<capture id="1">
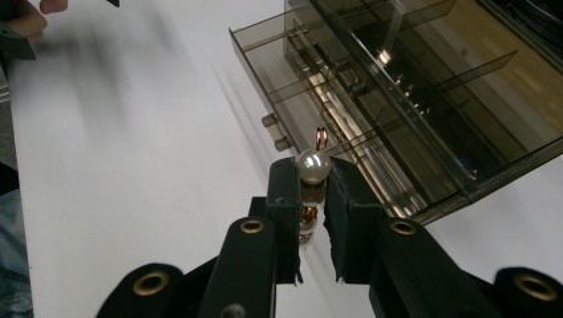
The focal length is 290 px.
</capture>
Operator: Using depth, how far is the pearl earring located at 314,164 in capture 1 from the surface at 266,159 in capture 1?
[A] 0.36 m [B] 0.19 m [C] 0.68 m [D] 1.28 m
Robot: B
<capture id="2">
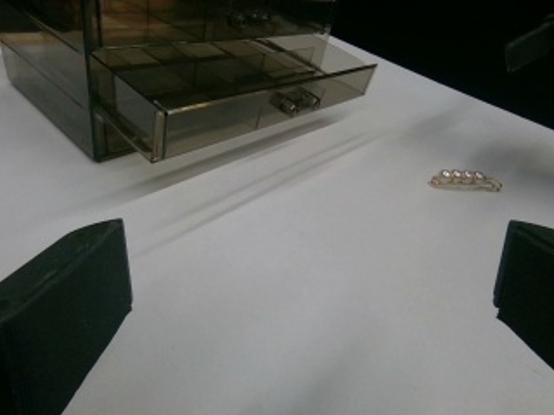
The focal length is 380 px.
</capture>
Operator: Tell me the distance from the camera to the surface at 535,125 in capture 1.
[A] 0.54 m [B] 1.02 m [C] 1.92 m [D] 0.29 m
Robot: D
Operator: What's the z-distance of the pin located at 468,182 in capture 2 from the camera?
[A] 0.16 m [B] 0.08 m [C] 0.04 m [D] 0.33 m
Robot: D
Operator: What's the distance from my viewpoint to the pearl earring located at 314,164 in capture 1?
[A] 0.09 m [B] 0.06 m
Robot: A
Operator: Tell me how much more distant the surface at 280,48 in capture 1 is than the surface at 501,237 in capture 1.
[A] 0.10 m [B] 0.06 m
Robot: A
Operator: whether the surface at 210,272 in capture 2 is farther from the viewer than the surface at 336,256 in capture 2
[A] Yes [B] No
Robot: B
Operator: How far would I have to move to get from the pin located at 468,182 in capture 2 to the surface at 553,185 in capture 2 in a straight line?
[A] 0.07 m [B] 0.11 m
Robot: B
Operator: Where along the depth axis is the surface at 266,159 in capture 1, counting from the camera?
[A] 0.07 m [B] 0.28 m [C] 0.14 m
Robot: B
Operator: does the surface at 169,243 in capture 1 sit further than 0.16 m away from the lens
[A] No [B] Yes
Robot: B
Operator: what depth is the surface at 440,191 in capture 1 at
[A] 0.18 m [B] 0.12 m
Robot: A
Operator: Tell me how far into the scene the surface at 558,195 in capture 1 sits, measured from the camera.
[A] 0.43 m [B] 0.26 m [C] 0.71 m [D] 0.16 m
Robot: B
